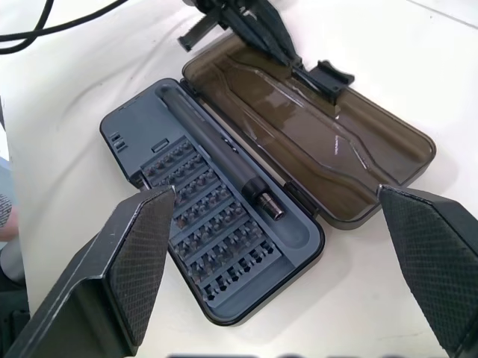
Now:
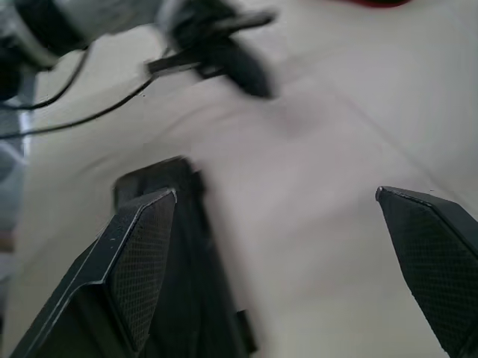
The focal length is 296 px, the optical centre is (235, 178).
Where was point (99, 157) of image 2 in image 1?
[81, 86]
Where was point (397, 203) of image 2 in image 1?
on the gripper
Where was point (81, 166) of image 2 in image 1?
[63, 99]
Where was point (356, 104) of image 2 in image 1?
out of view
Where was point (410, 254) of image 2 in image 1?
on the gripper
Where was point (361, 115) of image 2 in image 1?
out of view
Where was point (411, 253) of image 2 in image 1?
on the gripper
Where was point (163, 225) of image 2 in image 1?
on the gripper
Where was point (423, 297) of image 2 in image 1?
on the gripper
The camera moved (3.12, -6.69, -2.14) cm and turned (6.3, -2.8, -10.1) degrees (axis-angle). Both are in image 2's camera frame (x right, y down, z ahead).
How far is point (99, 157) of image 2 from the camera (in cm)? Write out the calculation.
Match in image 1: (81, 86)
Lens distortion: small
Corrected for the turn = (81, 86) rotated by (-6.3, 2.8, 10.1) degrees = (118, 99)
Shift in y = 99 - 157 = -58 px
Pixels from centre = 99 - 178 = -79 px
Depth = (focal length × move down - pixels from centre × move ahead) / shift = (296 × (-6.69) - (-79) × (-2.14)) / (-58) = (-1980.24 - 169.06) / (-58) = -2149.3 / (-58) = 37.1 cm
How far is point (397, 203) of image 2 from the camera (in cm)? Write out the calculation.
Match in image 1: it moves with the camera, so can't triangulate
Estimated depth ≈ 9.0 cm
